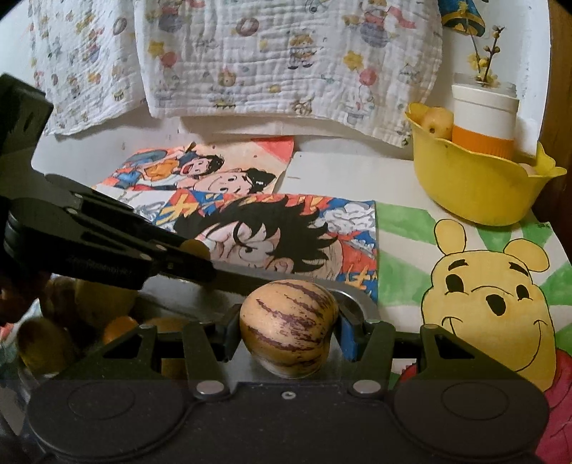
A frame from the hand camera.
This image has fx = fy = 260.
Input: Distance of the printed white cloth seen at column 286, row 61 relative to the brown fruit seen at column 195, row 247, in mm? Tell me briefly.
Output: 306 millimeters
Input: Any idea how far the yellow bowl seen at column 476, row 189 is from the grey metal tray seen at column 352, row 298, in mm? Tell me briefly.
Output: The distance is about 173 millimeters.
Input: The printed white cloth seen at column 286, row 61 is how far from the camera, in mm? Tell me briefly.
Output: The depth is 320 millimeters.
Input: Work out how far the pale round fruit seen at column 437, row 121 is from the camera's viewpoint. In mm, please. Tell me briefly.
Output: Around 267 millimeters.
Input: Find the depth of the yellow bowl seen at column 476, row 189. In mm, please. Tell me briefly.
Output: 216 millimeters.
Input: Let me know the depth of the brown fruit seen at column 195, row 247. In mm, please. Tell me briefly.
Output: Around 189 millimeters.
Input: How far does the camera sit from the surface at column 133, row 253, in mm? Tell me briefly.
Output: Approximately 121 millimeters.
